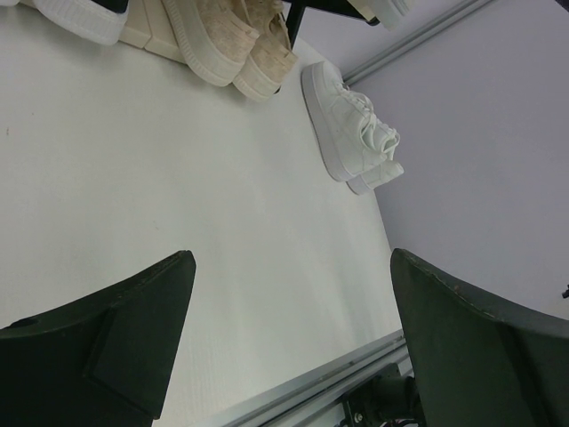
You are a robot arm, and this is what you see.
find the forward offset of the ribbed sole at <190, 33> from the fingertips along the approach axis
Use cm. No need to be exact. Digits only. 36
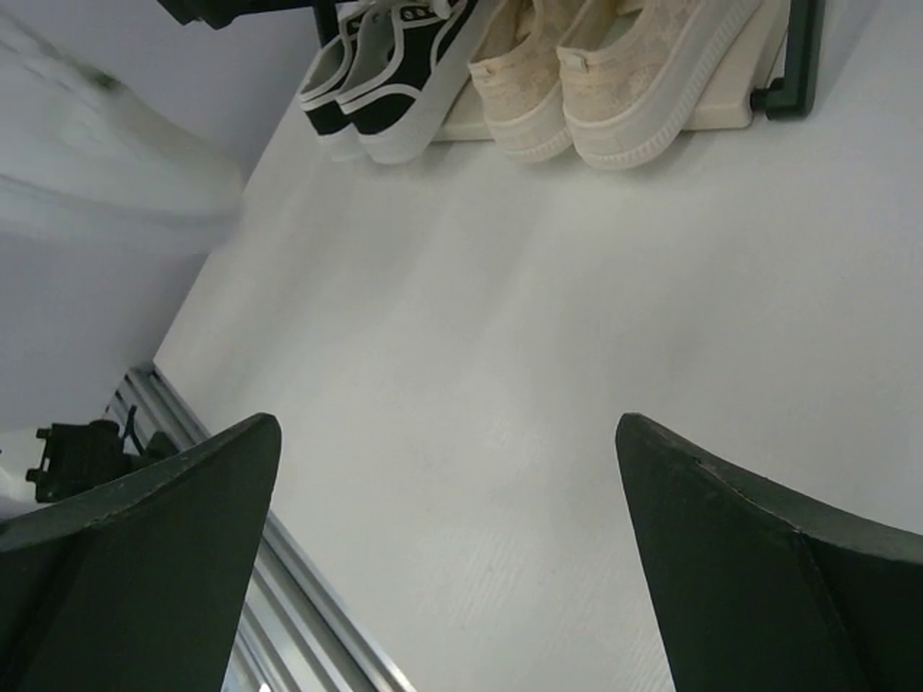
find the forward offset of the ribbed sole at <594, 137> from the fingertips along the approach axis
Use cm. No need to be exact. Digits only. 28
